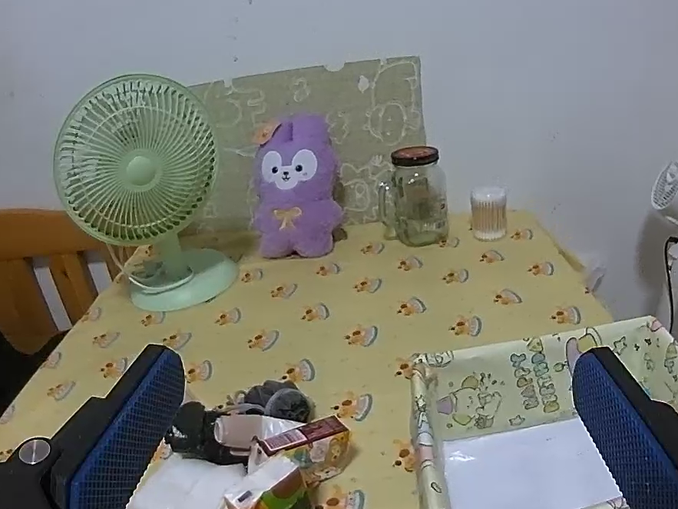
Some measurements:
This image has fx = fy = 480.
Query: If I put my fingers on the left side of the purple plush, from the camera's view, are they between the purple plush and the green desk fan?
Result: yes
Query: If you're looking at the purple plush in the image and want to look at the green desk fan next, which way do you shift your gaze, right or left?
Result: left
